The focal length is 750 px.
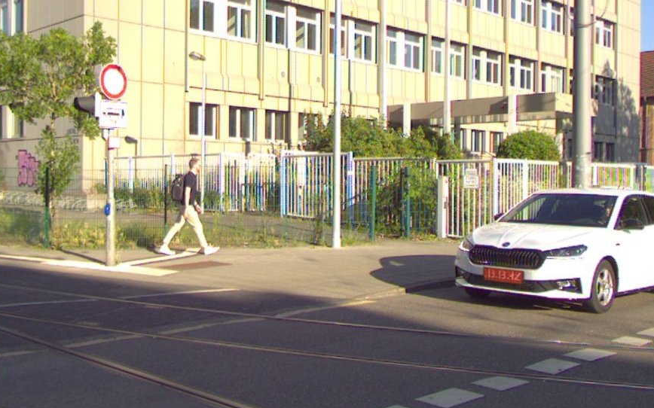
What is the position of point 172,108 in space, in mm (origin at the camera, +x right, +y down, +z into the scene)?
(-6666, -3997, 31671)

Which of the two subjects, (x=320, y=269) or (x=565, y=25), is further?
(x=565, y=25)

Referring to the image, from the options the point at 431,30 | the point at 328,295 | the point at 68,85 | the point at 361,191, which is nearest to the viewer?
the point at 328,295

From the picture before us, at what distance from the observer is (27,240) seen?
55.2 feet

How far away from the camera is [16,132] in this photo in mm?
32528

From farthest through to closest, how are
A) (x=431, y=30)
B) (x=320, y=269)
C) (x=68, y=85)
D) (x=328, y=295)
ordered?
(x=431, y=30) > (x=68, y=85) > (x=320, y=269) > (x=328, y=295)

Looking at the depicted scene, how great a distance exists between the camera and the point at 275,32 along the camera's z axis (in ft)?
120

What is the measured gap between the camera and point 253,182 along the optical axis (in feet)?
84.0

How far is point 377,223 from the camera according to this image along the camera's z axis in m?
20.2

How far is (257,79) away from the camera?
35.3 m

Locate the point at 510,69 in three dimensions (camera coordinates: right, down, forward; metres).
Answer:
(12.29, -8.85, 53.36)

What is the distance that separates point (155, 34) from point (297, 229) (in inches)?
618

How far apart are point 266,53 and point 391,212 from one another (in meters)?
17.8

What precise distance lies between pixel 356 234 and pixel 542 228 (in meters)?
7.58

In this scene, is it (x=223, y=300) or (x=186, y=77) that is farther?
(x=186, y=77)

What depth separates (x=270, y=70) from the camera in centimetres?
3625

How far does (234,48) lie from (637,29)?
157 feet

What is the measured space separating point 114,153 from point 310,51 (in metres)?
13.1

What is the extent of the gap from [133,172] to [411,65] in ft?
74.0

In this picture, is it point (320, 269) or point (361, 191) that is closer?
point (320, 269)

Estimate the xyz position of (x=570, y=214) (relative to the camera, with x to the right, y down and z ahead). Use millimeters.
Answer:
(3342, 131, 11138)

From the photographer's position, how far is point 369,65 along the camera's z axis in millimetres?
42033

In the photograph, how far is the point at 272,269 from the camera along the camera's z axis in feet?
38.5
